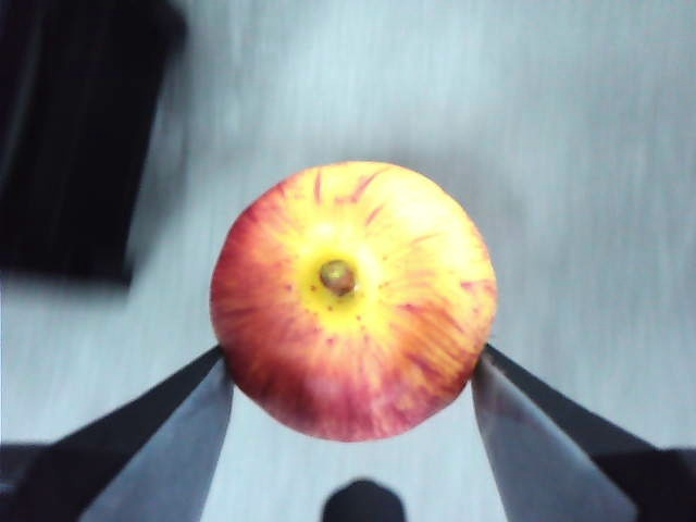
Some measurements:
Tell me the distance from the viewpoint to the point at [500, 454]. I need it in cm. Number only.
11.0

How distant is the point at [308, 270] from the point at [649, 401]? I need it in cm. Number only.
12.6

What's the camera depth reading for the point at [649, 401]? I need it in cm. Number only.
15.9

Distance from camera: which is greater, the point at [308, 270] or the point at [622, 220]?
point at [622, 220]

